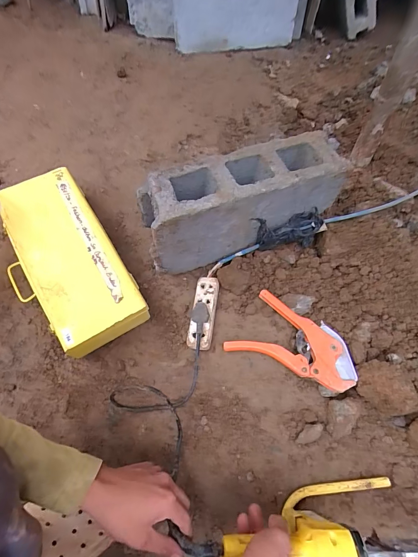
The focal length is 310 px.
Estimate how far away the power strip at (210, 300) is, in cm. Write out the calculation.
Opposite edges: (211, 277), (200, 350)
Real span across the line of sight ≈ 14.2 cm
Span in pixels = √((211 - 200)² + (350 - 277)²) = 74 px
Distance from the camera = focal length · real span / span in pixels = 310 · 14.2 / 74 = 59.5 cm
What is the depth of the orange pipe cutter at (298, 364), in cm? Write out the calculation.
Opposite edges: (223, 344), (356, 384)
Real span across the line of sight ≈ 25.1 cm
Span in pixels = √((356 - 223)² + (384 - 344)²) = 139 px
Distance from the camera = focal length · real span / span in pixels = 310 · 25.1 / 139 = 56.0 cm
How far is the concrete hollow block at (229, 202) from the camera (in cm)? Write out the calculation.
Opposite edges: (143, 222), (348, 165)
Real span across the line of sight ≈ 43.1 cm
Span in pixels = √((348 - 143)² + (222 - 165)²) = 213 px
Distance from the camera = focal length · real span / span in pixels = 310 · 43.1 / 213 = 62.7 cm
